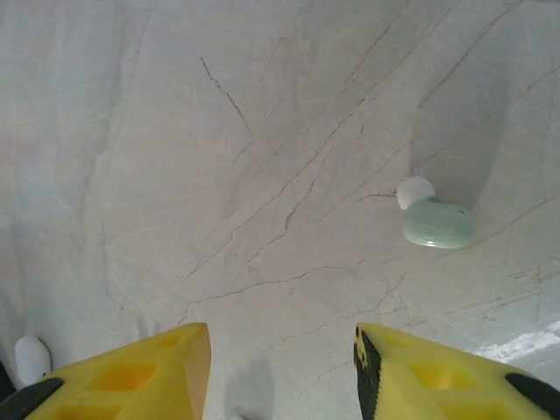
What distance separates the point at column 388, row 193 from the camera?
12.8 cm.

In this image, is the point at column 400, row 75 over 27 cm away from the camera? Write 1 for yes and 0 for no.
0

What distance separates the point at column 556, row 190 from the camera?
10.0 cm.

